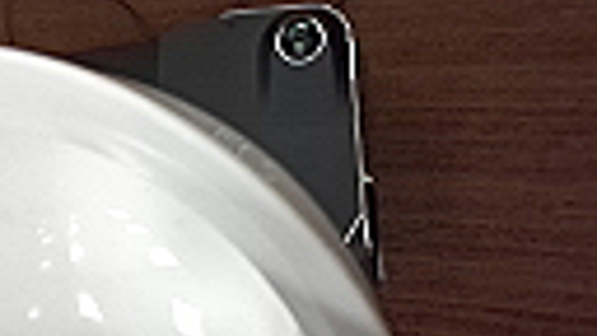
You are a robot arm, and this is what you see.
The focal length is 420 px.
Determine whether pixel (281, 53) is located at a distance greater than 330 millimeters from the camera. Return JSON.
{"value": true}

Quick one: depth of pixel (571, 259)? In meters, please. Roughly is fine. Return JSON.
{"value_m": 0.70}

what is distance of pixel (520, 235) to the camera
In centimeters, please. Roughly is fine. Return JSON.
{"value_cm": 69}

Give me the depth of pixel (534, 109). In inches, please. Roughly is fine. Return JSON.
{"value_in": 27}

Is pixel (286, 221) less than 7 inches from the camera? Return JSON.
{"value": true}

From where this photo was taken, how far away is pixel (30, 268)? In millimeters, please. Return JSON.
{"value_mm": 146}

